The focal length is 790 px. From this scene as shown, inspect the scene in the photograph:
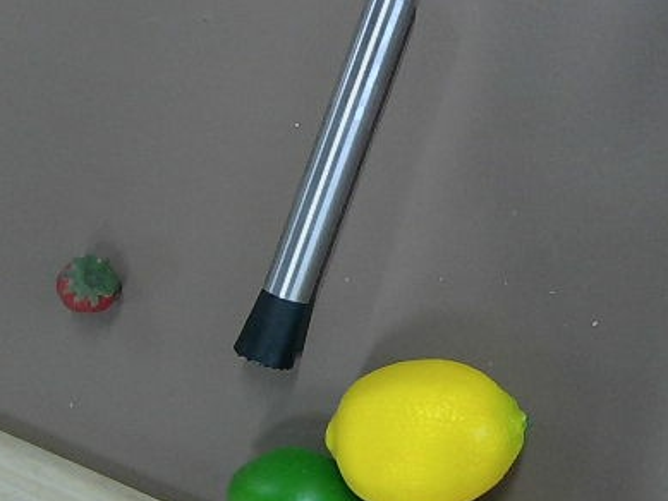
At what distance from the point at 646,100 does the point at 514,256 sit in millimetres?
97

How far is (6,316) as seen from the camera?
49.6 cm

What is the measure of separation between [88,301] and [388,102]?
0.644 ft

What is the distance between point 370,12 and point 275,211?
11.6 cm

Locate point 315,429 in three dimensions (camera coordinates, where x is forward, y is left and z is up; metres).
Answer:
(0.419, 0.009, -0.093)

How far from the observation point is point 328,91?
1.379 ft

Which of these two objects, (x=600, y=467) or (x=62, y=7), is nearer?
(x=600, y=467)

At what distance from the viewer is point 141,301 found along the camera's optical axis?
0.461 metres

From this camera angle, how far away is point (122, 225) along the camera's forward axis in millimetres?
467

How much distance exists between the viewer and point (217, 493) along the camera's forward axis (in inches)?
17.31

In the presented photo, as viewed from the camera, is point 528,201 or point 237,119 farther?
point 237,119

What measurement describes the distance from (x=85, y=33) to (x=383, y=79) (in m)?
0.197

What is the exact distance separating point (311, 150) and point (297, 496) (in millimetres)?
169

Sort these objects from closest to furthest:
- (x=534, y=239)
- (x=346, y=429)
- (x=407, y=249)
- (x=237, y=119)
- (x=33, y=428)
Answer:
1. (x=346, y=429)
2. (x=534, y=239)
3. (x=407, y=249)
4. (x=237, y=119)
5. (x=33, y=428)

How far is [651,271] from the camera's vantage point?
358mm

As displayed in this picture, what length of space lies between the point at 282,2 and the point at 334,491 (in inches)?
10.06

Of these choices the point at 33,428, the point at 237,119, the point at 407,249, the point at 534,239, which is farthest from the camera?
the point at 33,428

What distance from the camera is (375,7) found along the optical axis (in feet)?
1.287

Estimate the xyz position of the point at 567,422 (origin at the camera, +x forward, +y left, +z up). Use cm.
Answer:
(37.1, -11.0, -8.1)

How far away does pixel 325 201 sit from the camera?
0.400 m

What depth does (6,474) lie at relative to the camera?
18.74 inches

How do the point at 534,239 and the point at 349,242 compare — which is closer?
the point at 534,239

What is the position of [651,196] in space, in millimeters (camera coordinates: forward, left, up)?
(358, -148, 25)
